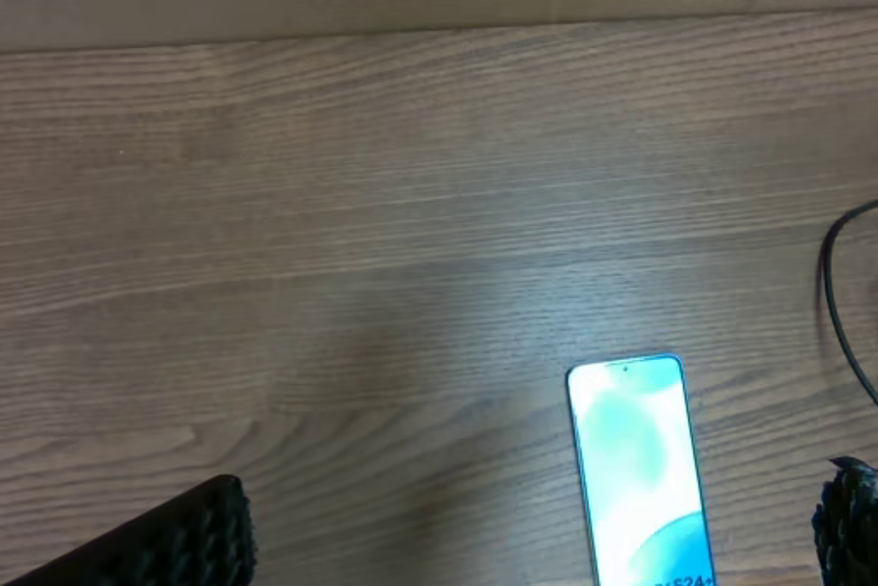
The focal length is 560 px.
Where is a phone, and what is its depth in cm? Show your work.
Position in the image: (628, 393)
Opposite edges: (584, 494), (696, 477)
Span in pixels = √((696 - 584)² + (494 - 477)²) = 113 px
Physical span ≈ 7.2 cm
Depth = focal length · physical span / span in pixels = 560 · 7.2 / 113 = 35.7 cm
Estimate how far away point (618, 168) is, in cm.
38.3
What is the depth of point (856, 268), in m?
0.386
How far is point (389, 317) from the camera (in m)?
0.362
